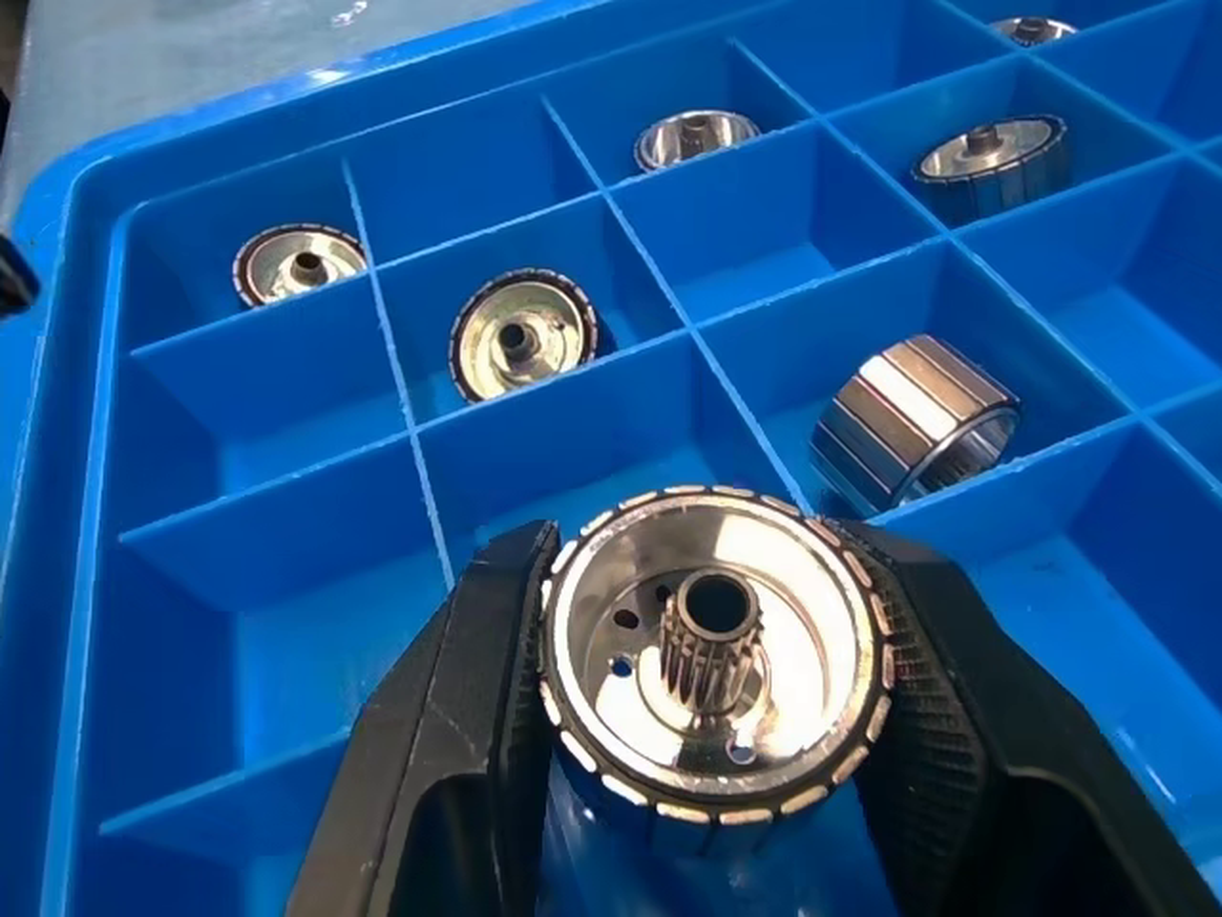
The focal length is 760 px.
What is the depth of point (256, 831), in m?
0.106
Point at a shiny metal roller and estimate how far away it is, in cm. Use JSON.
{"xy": [919, 421], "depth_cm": 12.6}
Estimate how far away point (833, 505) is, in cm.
14.9
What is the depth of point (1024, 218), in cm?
14.6
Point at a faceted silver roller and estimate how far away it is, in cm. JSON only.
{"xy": [995, 167], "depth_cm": 15.9}
